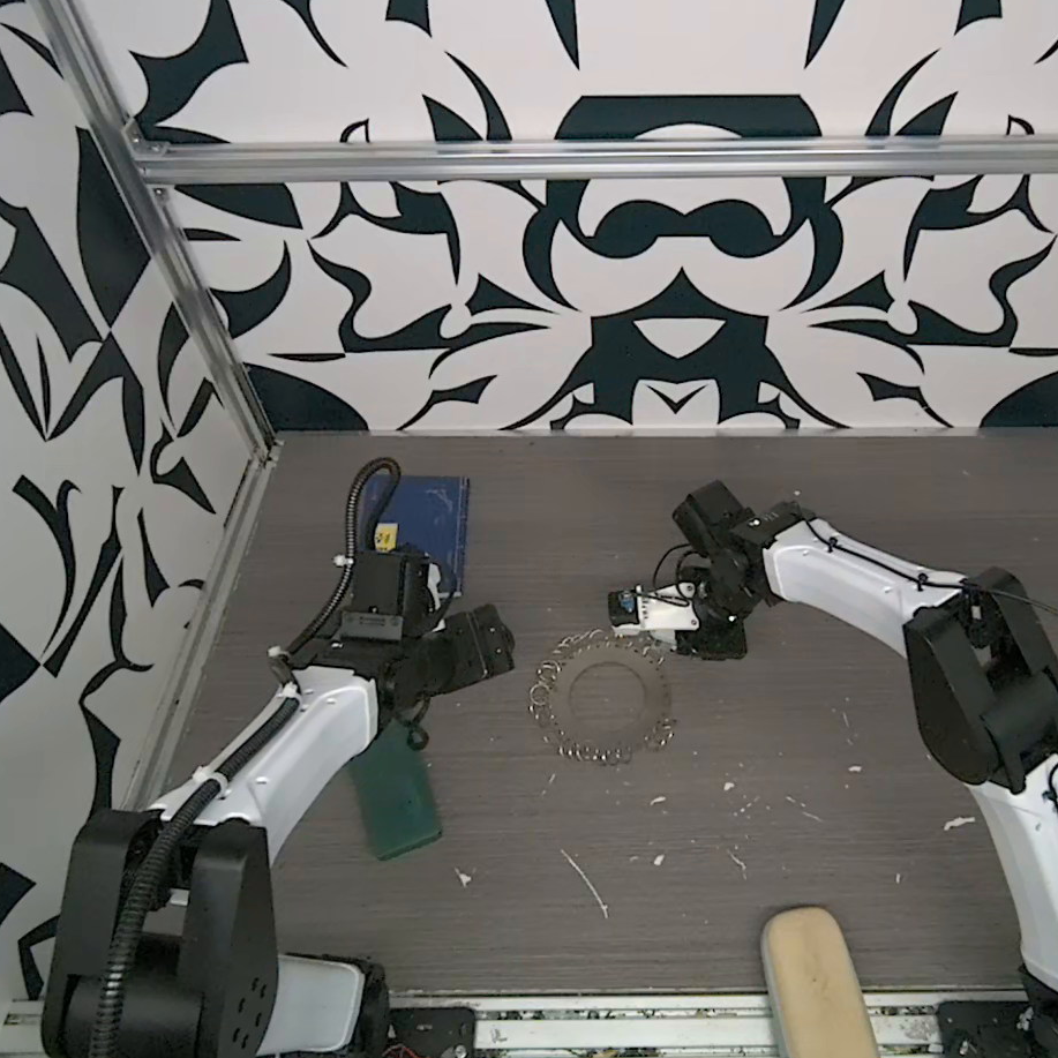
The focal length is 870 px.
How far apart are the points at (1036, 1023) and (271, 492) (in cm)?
105.8
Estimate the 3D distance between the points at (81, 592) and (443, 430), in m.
0.501
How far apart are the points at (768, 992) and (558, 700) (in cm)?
35.9
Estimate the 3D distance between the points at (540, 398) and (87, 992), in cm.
90.6
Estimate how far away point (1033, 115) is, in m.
0.935
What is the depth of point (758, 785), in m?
0.911
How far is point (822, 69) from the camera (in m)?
0.892
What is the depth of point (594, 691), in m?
0.981
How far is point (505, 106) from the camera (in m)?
0.915
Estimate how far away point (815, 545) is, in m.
0.729
